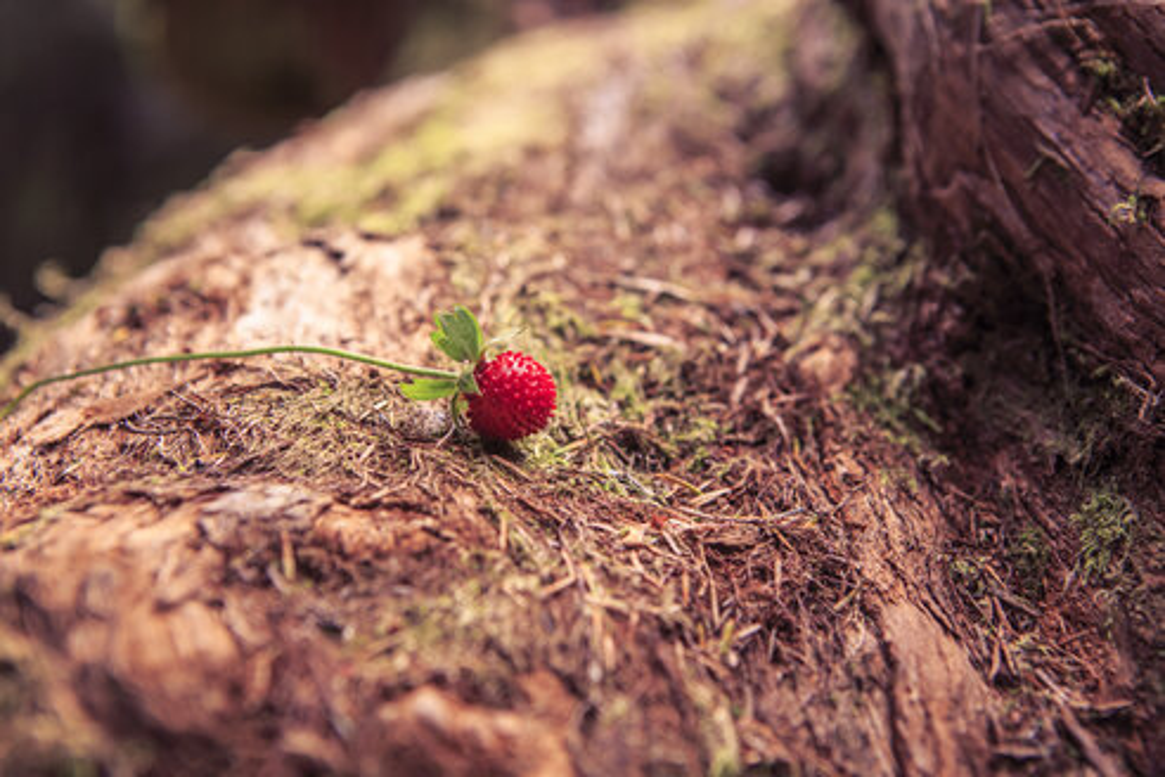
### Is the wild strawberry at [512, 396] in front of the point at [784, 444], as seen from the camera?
yes

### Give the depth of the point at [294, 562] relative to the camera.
9.4 centimetres

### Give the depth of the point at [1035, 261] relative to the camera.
12.9 centimetres

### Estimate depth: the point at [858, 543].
11.6 centimetres

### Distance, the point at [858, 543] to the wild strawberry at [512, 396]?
5.1 centimetres

